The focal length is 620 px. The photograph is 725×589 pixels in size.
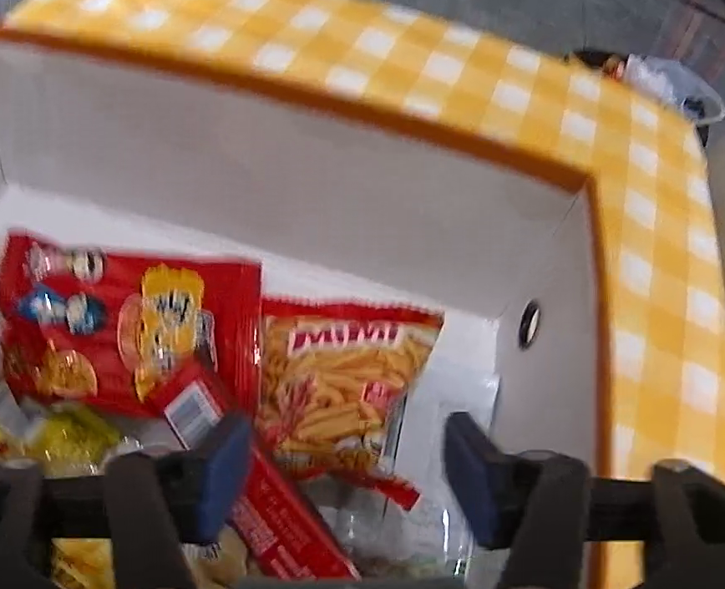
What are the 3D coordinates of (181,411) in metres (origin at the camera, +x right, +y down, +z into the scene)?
(-0.066, 0.043, 0.220)

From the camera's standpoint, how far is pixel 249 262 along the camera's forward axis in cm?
29.3

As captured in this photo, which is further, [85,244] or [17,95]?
[85,244]

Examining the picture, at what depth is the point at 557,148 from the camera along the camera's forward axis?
0.423 metres

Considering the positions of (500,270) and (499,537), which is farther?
(500,270)

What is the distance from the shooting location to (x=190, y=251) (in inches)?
12.37

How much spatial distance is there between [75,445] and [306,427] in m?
0.098

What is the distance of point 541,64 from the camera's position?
0.484 metres

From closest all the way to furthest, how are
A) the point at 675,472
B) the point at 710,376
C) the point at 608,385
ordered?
the point at 675,472, the point at 608,385, the point at 710,376

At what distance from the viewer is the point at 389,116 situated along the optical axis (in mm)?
237

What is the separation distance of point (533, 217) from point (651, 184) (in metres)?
0.225

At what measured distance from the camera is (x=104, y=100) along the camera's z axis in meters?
0.252

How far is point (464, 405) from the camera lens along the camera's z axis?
294 millimetres

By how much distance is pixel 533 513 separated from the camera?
0.254ft

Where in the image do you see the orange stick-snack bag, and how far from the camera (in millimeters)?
(350, 389), 232 millimeters

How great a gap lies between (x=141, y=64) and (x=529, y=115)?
298 millimetres

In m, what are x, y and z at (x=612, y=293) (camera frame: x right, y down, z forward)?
(0.086, 0.000, 0.204)

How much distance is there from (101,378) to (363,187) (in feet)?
0.445
